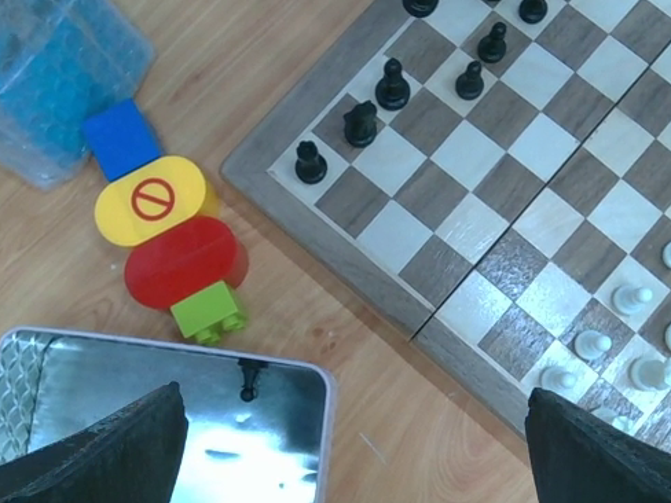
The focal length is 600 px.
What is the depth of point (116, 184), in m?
0.323
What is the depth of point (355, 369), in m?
0.342
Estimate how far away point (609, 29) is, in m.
0.334
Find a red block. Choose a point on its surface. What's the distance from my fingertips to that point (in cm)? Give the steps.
Where the fingertips would meet: at (355, 399), depth ≈ 14.9 cm
Red block: at (194, 256), depth ≈ 31.8 cm
Forward = object depth - fingertip depth = 31.8 - 14.9 = 16.9 cm
Right of the fingertips ≈ -8.8 cm
Down from the fingertips ≈ -5.7 cm
Distance = √(forward² + right² + down²) = √(16.9² + (-8.8)² + (-5.7)²) = 19.9 cm
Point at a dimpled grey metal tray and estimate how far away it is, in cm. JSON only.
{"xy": [69, 375], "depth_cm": 34.2}
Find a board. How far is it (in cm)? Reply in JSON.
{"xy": [510, 201], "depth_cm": 32.5}
